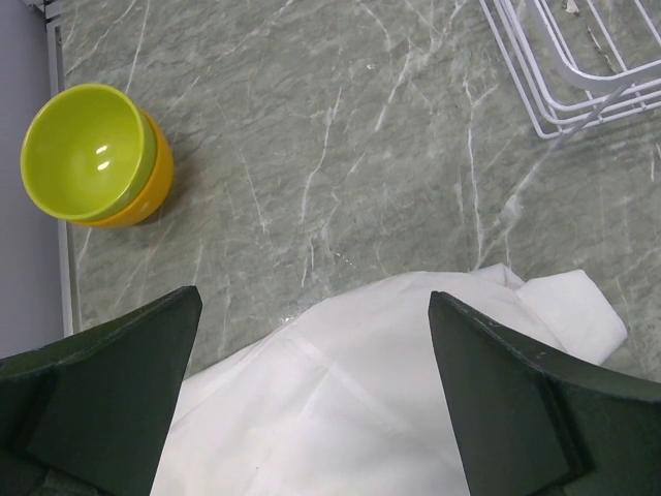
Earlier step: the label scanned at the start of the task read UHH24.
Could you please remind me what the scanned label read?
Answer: The scanned label read UHH24.
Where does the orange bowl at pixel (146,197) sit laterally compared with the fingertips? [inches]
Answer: 5.7 inches to the left
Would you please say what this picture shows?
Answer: The picture shows a gripper above a grey marble-patterned surface with stacked bowls, a white cloth and part of a white wire rack.
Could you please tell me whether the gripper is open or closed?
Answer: The gripper is open.
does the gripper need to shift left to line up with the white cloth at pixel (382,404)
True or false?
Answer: false
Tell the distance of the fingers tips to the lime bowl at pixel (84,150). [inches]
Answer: approximately 12.5 inches
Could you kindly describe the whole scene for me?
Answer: Two dark gripper fingers reach in over a grey surface with white marble-like veins, and a white cloth lies beneath and between them. A lime green bowl sits in an orange one at the left, and part of a white wire rack is visible at the top right.
